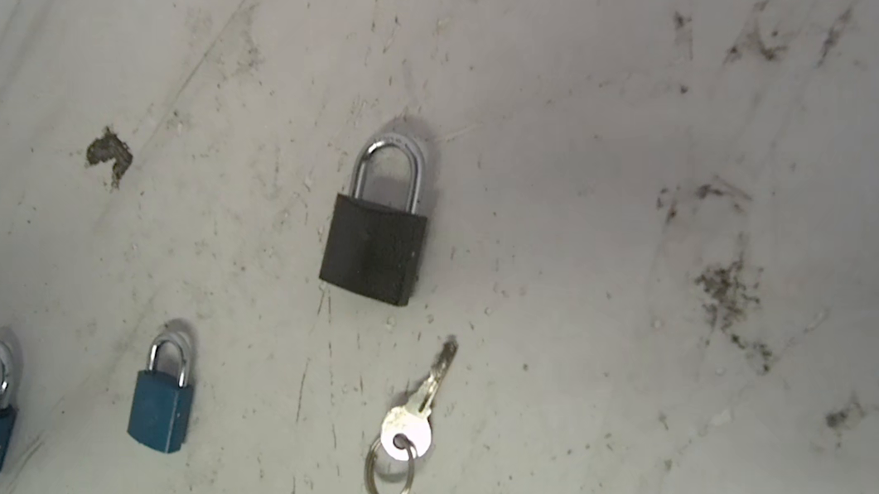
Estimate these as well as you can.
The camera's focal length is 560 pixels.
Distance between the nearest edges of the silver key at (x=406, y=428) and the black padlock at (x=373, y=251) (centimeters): 1.8 centimetres
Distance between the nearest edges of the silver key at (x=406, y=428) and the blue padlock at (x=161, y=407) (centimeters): 8.6 centimetres
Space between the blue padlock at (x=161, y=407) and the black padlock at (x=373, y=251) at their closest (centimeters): 7.8 centimetres
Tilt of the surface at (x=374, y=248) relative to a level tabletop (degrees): 5 degrees
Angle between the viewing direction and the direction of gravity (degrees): 24 degrees
